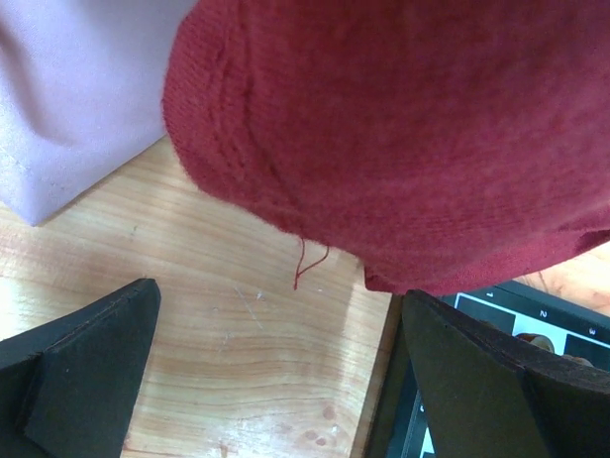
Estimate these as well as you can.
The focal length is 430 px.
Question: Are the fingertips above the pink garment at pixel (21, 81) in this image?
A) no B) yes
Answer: A

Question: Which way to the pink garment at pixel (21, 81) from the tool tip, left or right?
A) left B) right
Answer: A

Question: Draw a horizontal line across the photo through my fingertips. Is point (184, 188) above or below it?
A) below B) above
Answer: B

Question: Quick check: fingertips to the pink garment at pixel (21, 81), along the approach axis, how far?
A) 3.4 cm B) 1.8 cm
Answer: A

